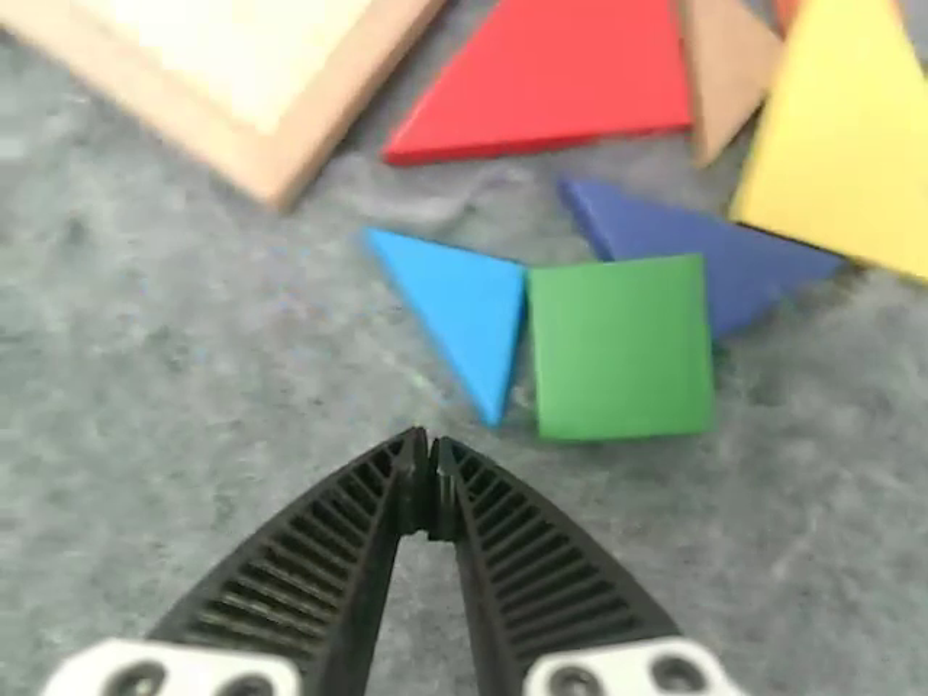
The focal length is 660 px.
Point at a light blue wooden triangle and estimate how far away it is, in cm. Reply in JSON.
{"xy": [457, 305], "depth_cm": 13.3}
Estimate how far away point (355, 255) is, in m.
0.139
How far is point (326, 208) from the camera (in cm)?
13.9
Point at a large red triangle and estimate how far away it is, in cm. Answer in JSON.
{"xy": [558, 80], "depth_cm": 14.0}
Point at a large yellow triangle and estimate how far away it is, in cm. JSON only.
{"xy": [848, 145], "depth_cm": 14.7}
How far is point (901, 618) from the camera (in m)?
0.141
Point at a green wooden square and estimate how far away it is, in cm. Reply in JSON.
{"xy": [622, 344], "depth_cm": 13.2}
